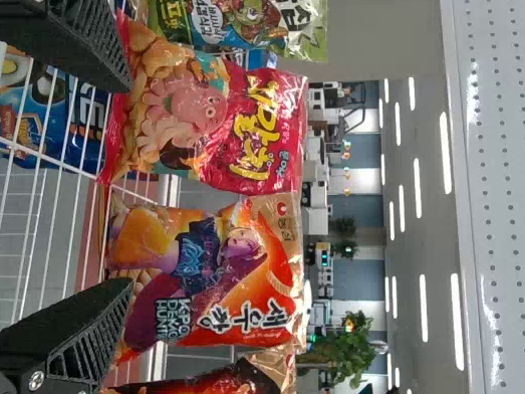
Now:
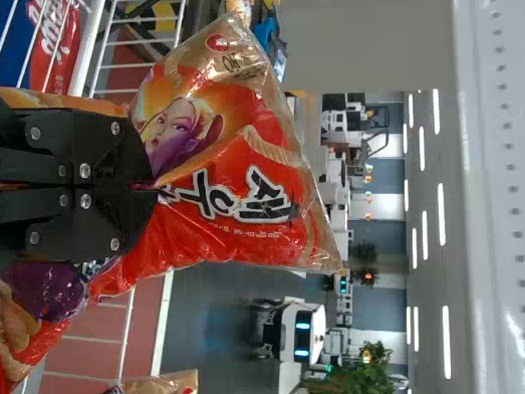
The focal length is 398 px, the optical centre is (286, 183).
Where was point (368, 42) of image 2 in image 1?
[352, 36]
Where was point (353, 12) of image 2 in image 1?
[339, 8]
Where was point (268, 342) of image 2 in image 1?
hidden
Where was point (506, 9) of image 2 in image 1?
[486, 89]
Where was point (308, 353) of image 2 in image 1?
hidden
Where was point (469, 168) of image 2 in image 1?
[462, 205]
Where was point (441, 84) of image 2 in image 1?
[419, 73]
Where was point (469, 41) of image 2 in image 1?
[461, 113]
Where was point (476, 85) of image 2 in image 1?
[466, 146]
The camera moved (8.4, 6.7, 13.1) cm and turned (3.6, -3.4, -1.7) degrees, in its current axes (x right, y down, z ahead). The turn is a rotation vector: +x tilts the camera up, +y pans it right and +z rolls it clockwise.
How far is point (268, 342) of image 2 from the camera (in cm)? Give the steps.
Same point in image 1: hidden, so can't triangulate
Depth by eye ≈ 402.4 cm
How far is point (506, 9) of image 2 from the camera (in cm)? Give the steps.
Same point in image 1: (486, 89)
Lens distortion: small
Corrected for the turn = (486, 89) rotated by (-3.6, 3.4, 1.7) degrees = (516, 119)
Parallax in y = 119 - 9 = 110 px
Pixels from centre = 119 - 183 = -64 px
Depth = (focal length * move down - pixels from centre * move ahead) / parallax = (398 * 6.7 - (-64) * 13.1) / 110 = (2666.6 - (-838.4)) / 110 = 3505 / 110 = 31.9 cm
